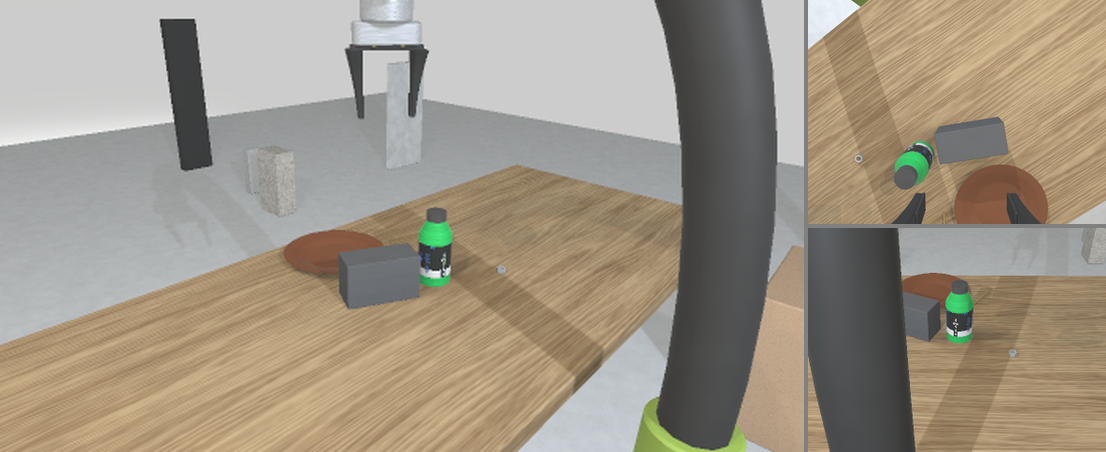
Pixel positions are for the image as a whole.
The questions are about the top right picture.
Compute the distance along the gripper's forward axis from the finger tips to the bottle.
165 millimetres
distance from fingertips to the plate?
284 millimetres
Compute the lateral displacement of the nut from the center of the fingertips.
Left 195 millimetres
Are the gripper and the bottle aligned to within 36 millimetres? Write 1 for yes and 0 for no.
0
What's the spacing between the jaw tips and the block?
192 millimetres
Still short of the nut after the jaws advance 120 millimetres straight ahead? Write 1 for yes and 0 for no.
1
